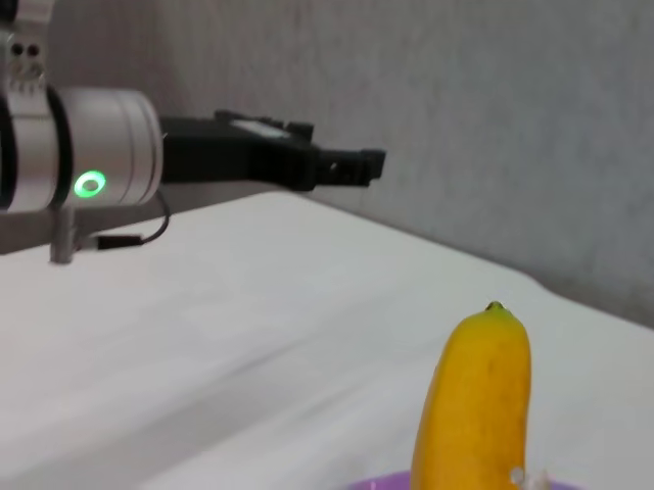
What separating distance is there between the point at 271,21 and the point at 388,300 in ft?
1.500

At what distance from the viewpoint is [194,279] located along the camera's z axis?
26.09 inches

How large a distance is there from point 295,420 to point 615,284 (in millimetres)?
362

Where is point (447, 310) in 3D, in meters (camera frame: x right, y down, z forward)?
(0.113, 0.065, 0.621)

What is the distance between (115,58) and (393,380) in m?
0.849

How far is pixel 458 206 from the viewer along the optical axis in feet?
2.394

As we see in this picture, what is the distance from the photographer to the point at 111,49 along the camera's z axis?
42.90 inches

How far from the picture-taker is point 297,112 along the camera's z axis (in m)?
0.882

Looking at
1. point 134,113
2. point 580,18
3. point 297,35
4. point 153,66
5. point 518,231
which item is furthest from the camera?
point 153,66

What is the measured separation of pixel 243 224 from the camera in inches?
31.96

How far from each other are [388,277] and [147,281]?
25.8cm

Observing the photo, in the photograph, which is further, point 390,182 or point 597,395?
point 390,182

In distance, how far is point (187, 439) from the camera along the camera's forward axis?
0.431m

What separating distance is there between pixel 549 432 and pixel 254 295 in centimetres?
31.2

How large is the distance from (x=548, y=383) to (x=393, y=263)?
0.252 meters

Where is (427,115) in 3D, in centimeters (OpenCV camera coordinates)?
(10.9, -15.2, 72.2)

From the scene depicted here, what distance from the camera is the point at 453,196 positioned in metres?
0.730

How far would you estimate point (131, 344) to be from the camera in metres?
0.539

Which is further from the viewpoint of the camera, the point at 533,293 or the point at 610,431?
the point at 533,293

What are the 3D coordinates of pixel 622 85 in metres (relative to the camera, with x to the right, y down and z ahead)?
(0.258, -0.144, 0.558)

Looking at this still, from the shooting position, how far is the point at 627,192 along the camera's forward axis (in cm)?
58.1

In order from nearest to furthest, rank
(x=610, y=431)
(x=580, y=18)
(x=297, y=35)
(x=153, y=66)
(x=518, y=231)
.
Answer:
(x=610, y=431) < (x=580, y=18) < (x=518, y=231) < (x=297, y=35) < (x=153, y=66)

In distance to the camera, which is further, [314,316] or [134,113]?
[314,316]
